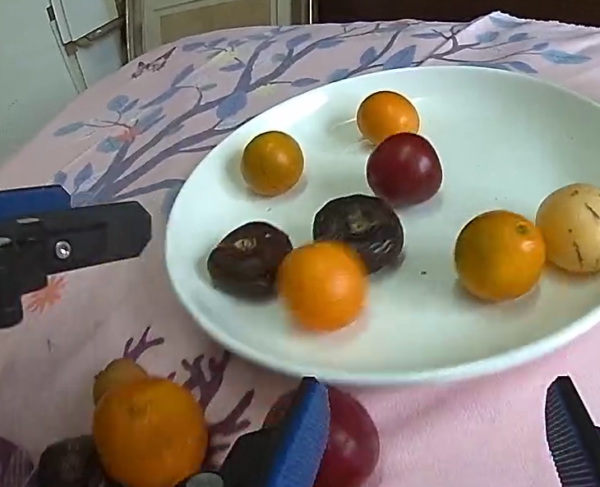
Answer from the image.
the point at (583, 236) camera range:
18 centimeters
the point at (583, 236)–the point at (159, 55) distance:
60 centimeters
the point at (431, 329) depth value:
20 centimeters
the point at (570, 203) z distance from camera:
19 centimeters
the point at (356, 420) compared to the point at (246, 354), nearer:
The point at (356, 420)
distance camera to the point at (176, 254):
24 centimeters
